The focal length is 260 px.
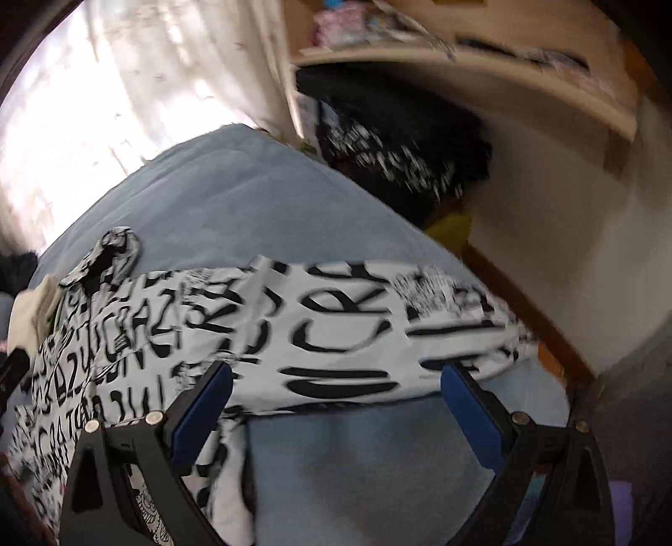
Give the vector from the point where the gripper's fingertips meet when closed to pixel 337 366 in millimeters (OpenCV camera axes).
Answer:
(-1, 38, 112)

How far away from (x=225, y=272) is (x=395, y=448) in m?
0.319

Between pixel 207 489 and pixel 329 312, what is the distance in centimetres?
24.2

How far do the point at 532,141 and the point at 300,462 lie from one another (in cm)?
80.2

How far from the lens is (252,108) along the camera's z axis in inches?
36.88

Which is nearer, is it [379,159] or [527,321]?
[379,159]

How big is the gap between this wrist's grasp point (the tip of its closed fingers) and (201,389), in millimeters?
70

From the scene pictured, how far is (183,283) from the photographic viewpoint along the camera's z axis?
36.0cm

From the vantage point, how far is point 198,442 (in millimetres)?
69

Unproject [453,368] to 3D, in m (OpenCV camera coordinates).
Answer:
(0.050, 0.034, 0.100)

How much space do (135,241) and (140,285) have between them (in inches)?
5.42

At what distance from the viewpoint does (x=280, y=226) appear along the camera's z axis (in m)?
0.413

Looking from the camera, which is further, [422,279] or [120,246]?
[120,246]

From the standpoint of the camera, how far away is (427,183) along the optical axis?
2.092 feet

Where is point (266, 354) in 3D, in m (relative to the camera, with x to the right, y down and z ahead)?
(-0.078, 0.073, 0.272)

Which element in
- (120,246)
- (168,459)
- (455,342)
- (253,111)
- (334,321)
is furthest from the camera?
(253,111)

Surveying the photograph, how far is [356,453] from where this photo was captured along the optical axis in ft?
0.655

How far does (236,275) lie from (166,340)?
0.140m

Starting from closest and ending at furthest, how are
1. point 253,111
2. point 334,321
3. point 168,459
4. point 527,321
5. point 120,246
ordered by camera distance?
point 168,459 < point 334,321 < point 120,246 < point 527,321 < point 253,111

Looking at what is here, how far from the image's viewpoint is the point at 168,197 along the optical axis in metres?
0.568

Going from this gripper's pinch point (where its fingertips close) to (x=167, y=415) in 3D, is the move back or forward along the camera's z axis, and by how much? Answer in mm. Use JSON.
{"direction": "back", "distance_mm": 65}

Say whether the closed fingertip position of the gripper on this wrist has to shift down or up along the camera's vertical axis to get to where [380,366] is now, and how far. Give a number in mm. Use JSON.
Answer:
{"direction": "down", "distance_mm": 36}

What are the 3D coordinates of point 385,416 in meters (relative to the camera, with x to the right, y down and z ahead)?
(0.045, 0.120, 0.218)

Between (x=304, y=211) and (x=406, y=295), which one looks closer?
(x=406, y=295)

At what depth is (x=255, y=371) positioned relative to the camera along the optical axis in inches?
9.08

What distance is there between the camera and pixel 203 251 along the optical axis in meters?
0.405

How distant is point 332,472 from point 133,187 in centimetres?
108.1
